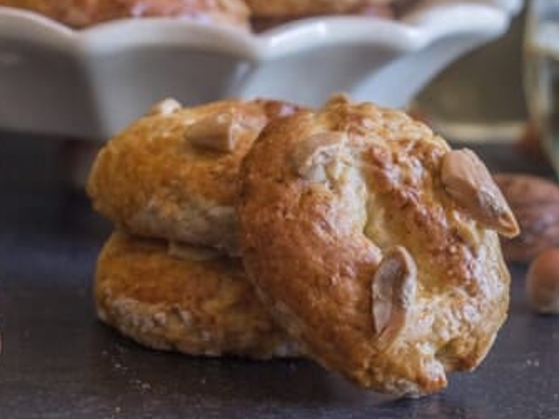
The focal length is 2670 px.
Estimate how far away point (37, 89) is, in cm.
72.0
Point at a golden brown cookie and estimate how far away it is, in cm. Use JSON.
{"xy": [376, 244], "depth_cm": 60.0}
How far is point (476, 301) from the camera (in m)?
0.60
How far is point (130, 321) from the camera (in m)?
0.63
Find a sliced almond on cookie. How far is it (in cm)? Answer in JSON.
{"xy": [392, 294], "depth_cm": 58.4}
